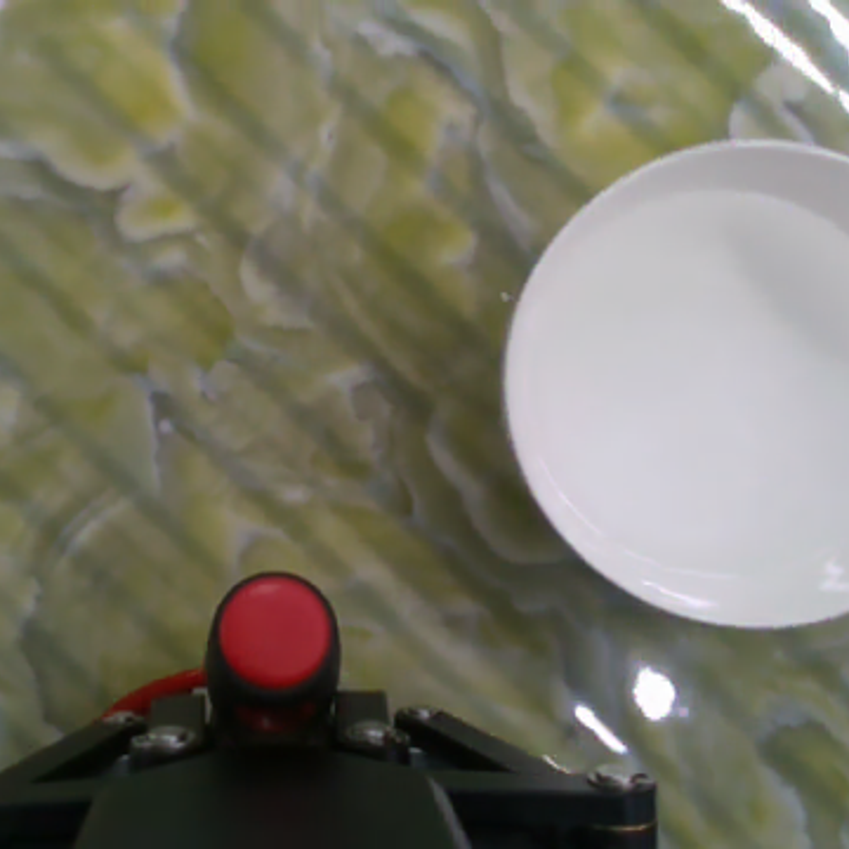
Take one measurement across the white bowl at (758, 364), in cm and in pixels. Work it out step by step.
True size ≈ 18.0 cm
Edges: (755, 142), (755, 626)
Apparent size = 626 − 142 = 484 px
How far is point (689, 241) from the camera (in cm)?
44.8
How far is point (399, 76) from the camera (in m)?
0.483
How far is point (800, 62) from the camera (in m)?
0.473
